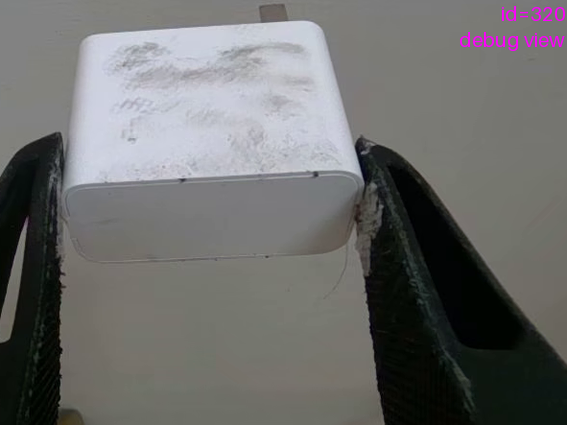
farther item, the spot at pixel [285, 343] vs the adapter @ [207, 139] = the spot at pixel [285, 343]
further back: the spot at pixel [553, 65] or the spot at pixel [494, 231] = the spot at pixel [494, 231]
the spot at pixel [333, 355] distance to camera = 0.57 m
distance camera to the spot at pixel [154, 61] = 0.13 m
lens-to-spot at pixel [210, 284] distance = 0.44 m
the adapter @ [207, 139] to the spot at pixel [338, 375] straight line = 0.53 m
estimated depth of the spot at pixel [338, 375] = 0.62 m
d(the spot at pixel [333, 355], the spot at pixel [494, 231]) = 0.21 m
